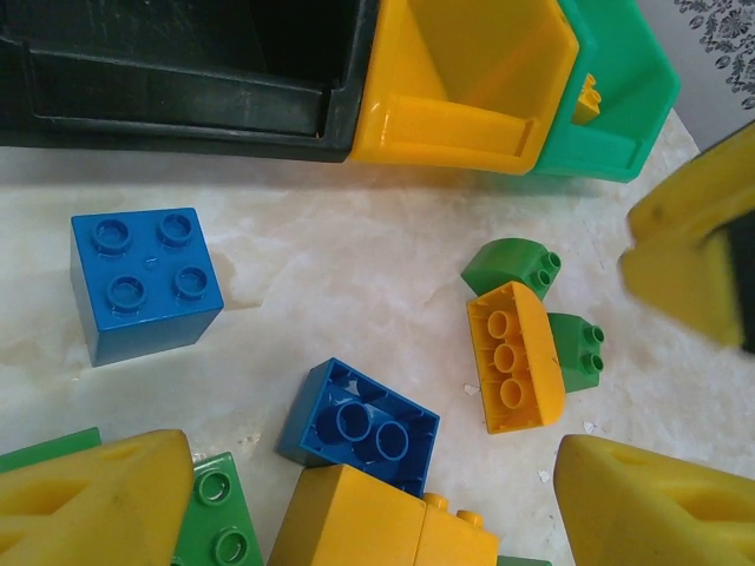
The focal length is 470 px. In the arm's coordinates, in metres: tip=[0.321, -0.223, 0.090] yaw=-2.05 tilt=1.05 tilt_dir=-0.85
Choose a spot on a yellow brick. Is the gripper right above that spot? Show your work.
Yellow brick: at (347, 519)
Spot straight below the gripper: (249, 483)
Error right in the picture ≈ 0.019 m
Error up in the picture ≈ -0.010 m
Picture right, in the arm's axes = (cos(yaw), sin(yaw)) = (cos(-2.05), sin(-2.05)) = (-0.461, -0.887)
Picture up, in the arm's axes = (-sin(yaw), cos(yaw)) = (0.887, -0.461)
Move = error right × picture right + error up × picture up = 0.019 × (-0.461, -0.887) + (-0.010) × (0.887, -0.461) = (-0.018, -0.012) m
Goal = tip + move = (0.321, -0.223) + (-0.018, -0.012) = (0.303, -0.235) m
Distance to move = √((-0.018)² + (-0.012)²) = 0.022 m
Lined up (within 0.02 m)? 0.022 ≥ 0.02, so no
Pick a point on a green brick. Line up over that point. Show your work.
Green brick: at (507, 260)
Spot straight below the gripper: (249, 483)
Error right in the picture ≈ 0.107 m
Error up in the picture ≈ 0.106 m
Picture right, in the arm's axes = (cos(yaw), sin(yaw)) = (cos(-2.05), sin(-2.05)) = (-0.461, -0.887)
Picture up, in the arm's axes = (-sin(yaw), cos(yaw)) = (0.887, -0.461)
Move = error right × picture right + error up × picture up = 0.107 × (-0.461, -0.887) + 0.106 × (0.887, -0.461) = (0.045, -0.144) m
Goal = tip + move = (0.321, -0.223) + (0.045, -0.144) = (0.366, -0.367) m
Distance to move = √(0.045² + (-0.144)²) = 0.151 m
Lined up before the move (within 0.02 m)? 0.151 ≥ 0.02, so no
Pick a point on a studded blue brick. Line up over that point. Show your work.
Studded blue brick: at (143, 274)
Spot straight below the gripper: (249, 483)
Error right in the picture ≈ -0.049 m
Error up in the picture ≈ 0.046 m
Picture right, in the arm's axes = (cos(yaw), sin(yaw)) = (cos(-2.05), sin(-2.05)) = (-0.461, -0.887)
Picture up, in the arm's axes = (-sin(yaw), cos(yaw)) = (0.887, -0.461)
Move = error right × picture right + error up × picture up = -0.049 × (-0.461, -0.887) + 0.046 × (0.887, -0.461) = (0.063, 0.022) m
Goal = tip + move = (0.321, -0.223) + (0.063, 0.022) = (0.384, -0.201) m
Distance to move = √(0.063² + 0.022²) = 0.067 m
Lined up before the move (within 0.02 m)? 0.067 ≥ 0.02, so no
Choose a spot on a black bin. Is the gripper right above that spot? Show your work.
Black bin: at (237, 77)
Spot straight below the gripper: (249, 483)
Error right in the picture ≈ -0.038 m
Error up in the picture ≈ 0.118 m
Picture right, in the arm's axes = (cos(yaw), sin(yaw)) = (cos(-2.05), sin(-2.05)) = (-0.461, -0.887)
Picture up, in the arm's axes = (-sin(yaw), cos(yaw)) = (0.887, -0.461)
Move = error right × picture right + error up × picture up = -0.038 × (-0.461, -0.887) + 0.118 × (0.887, -0.461) = (0.122, -0.021) m
Goal = tip + move = (0.321, -0.223) + (0.122, -0.021) = (0.443, -0.244) m
Distance to move = √(0.122² + (-0.021)²) = 0.124 m
Lined up (within 0.02 m)? 0.124 ≥ 0.02, so no
